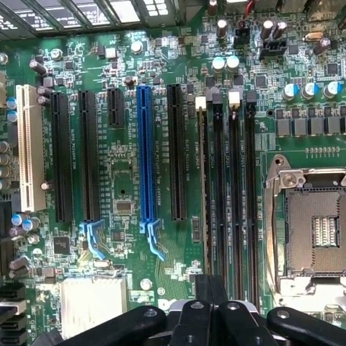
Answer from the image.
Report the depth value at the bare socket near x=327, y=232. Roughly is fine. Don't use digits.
one hundred eighty millimetres
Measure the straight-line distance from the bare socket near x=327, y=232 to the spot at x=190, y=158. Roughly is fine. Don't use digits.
one hundred three millimetres
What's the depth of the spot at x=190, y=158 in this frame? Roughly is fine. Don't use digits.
one hundred ninety-four millimetres
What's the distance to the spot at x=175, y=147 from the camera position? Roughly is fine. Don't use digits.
one hundred eighty-nine millimetres
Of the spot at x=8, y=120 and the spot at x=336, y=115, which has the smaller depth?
the spot at x=336, y=115
